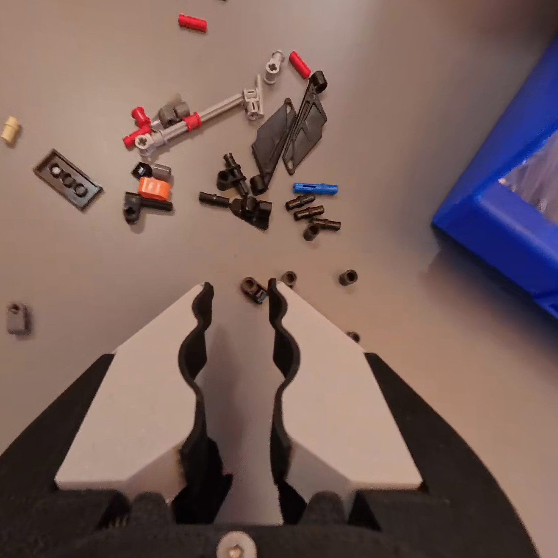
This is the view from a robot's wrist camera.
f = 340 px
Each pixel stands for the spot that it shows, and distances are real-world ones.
The spot at pixel (176, 146) and the spot at pixel (258, 400) sit about 0.142 m from each other.
A string stretched from the spot at pixel (419, 86) to the spot at pixel (210, 112) would measure 0.125 m.
The straight-line distance between the spot at pixel (444, 180) and the spot at pixel (249, 426) is 0.176 m.
The camera is separated from the spot at pixel (444, 180) by 0.217 m.
The distance between the camera and the spot at pixel (419, 86) comes out to 0.226 m.
The spot at pixel (249, 426) appears at a camera distance of 0.165 m.
The spot at pixel (490, 404) sits 0.193 m from the camera.
